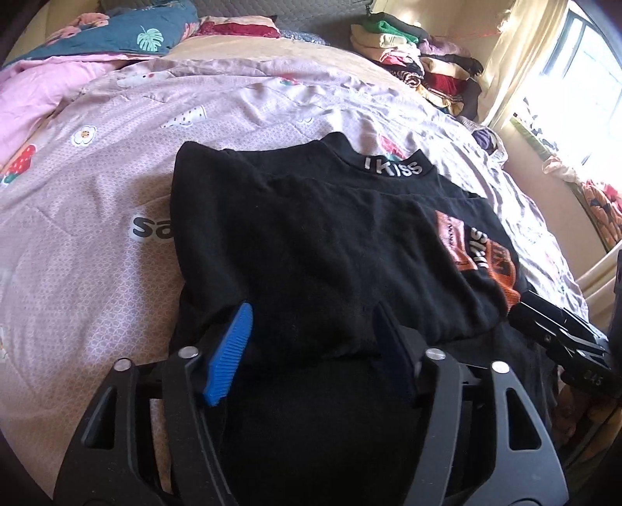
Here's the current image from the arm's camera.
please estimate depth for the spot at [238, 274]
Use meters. 0.123 m
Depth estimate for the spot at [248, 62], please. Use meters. 0.345 m
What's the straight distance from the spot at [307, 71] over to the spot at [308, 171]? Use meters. 0.364 m
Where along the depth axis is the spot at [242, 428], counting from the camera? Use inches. 3.4 in
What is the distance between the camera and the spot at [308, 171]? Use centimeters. 20.8 cm
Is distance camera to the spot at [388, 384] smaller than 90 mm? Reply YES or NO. NO
